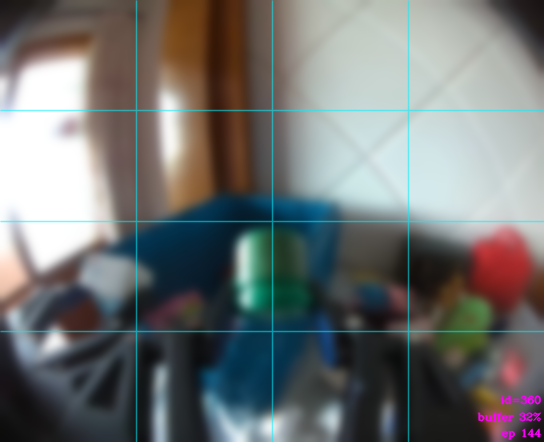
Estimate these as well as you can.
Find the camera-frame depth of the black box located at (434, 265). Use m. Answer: 0.519 m or so.
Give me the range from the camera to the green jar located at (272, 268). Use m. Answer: Close to 0.100 m.
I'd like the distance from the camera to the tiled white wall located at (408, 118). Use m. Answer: 0.510 m or so.
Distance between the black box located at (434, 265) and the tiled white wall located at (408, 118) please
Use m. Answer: 0.490 m or so.
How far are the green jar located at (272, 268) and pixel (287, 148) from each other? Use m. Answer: I get 0.720 m.
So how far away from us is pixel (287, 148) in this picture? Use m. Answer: Around 0.741 m.
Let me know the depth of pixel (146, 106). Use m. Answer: Depth: 1.000 m.
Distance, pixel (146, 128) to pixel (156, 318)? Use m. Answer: Just about 1.239 m.
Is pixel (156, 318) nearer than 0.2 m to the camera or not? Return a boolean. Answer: false
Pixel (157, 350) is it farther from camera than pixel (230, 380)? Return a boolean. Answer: false
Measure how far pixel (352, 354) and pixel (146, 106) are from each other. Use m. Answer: About 1.528 m apart.
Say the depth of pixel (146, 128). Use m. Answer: It's roughly 1.058 m from the lens.
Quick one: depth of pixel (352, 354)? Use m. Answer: Estimated at 0.063 m.
